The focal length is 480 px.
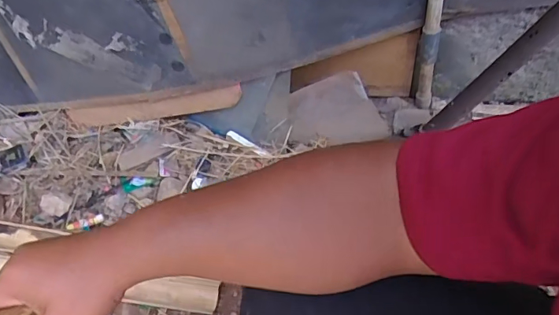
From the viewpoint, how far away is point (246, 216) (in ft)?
1.22

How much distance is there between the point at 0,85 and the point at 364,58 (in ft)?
2.86

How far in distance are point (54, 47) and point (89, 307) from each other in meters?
0.82

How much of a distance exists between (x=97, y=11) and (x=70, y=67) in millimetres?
185

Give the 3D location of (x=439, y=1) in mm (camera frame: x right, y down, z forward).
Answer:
(319, -311, 949)

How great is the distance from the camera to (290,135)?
1.06 metres

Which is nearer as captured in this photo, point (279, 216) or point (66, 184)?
point (279, 216)

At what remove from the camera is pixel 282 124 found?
1028mm

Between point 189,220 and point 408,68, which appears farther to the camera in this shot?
point 408,68

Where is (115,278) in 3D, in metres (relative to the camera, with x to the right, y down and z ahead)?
(-0.126, 0.093, 0.366)

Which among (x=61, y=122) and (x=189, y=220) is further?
(x=61, y=122)

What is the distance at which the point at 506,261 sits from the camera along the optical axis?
0.30 metres

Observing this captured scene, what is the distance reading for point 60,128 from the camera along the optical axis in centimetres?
115.3

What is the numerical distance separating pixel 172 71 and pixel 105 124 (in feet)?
0.88

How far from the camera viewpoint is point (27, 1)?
953 millimetres

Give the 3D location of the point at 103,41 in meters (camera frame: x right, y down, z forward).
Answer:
(-0.358, -0.237, 0.971)

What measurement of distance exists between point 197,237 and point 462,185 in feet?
0.65

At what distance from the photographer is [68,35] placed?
38.73 inches

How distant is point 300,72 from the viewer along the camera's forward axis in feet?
3.29

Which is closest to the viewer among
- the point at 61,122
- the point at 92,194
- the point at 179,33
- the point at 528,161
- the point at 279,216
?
the point at 528,161

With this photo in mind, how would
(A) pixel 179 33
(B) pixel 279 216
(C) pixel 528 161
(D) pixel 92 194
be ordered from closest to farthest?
(C) pixel 528 161, (B) pixel 279 216, (A) pixel 179 33, (D) pixel 92 194

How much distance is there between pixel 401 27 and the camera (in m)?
1.01

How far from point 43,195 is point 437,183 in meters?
0.93
